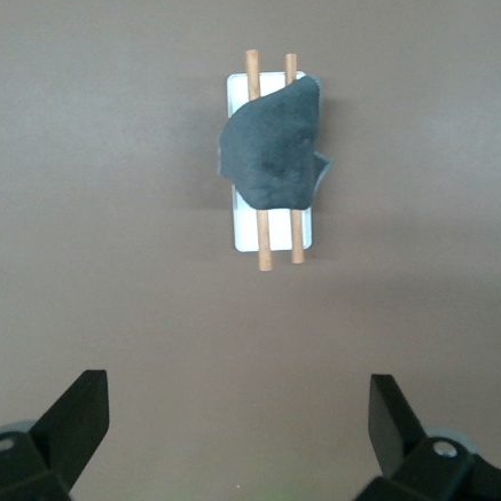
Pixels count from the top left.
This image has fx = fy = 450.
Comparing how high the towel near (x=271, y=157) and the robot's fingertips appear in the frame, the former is higher.
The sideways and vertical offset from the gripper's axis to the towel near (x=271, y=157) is 1.3 cm to the right and 11.3 cm up.
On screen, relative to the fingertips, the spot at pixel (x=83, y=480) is lower.
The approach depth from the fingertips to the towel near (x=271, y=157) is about 33.2 cm.
